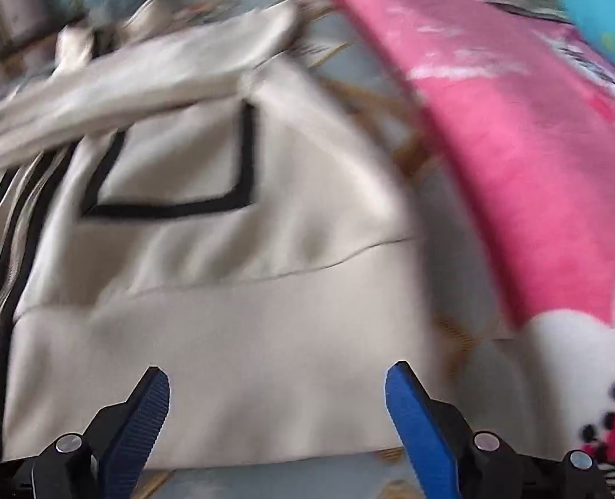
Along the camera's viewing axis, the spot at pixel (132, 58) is 33.6 centimeters out.
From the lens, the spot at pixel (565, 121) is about 24.3 centimeters away.
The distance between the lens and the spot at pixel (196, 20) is 47.0 centimeters.
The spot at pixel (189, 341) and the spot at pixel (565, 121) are 33.5 centimeters apart.
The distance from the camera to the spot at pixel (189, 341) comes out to 15.3 centimeters.
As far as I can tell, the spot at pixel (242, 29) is 35.3 centimeters from the camera.
